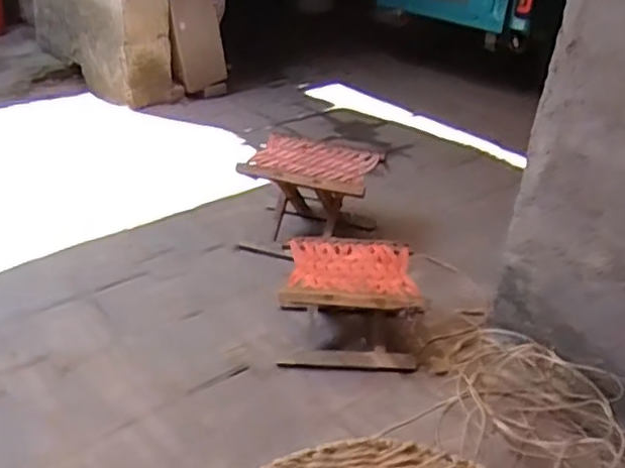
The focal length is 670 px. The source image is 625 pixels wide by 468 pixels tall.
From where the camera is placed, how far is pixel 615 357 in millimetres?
1306

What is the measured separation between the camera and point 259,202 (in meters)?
2.02

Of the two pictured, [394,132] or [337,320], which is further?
[394,132]

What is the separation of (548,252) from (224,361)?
0.71 meters

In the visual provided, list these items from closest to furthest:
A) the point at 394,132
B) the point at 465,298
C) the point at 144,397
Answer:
the point at 144,397 < the point at 465,298 < the point at 394,132

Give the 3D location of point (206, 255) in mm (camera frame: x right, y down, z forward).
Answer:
(-275, 56, 1735)

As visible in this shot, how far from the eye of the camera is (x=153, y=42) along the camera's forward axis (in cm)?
261.1

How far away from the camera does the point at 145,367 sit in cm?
134.6

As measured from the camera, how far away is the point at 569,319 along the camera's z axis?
136.8 centimetres

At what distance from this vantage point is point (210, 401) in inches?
48.94

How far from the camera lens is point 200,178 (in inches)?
86.11

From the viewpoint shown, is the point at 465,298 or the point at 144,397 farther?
the point at 465,298

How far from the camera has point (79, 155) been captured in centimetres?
230.2

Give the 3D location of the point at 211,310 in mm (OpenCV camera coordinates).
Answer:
(-235, 177, 1556)

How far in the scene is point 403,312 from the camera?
132.1 cm

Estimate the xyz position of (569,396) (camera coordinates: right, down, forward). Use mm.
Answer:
(534, 338, 1401)

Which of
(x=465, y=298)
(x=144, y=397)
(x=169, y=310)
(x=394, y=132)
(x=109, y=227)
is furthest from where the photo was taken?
(x=394, y=132)

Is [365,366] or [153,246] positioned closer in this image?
[365,366]

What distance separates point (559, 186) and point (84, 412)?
993 mm

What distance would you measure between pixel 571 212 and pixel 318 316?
0.56 m

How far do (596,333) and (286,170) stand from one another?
780mm

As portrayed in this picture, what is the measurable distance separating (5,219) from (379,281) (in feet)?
3.78

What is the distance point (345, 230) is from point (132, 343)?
2.291 ft
